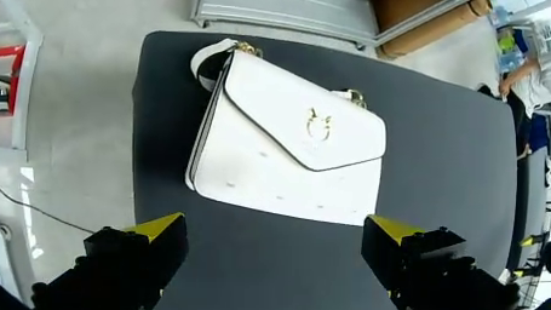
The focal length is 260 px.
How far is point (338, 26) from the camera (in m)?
1.199
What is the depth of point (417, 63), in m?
1.619
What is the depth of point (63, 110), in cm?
79.7
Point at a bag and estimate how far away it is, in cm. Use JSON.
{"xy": [287, 151], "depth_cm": 22.2}
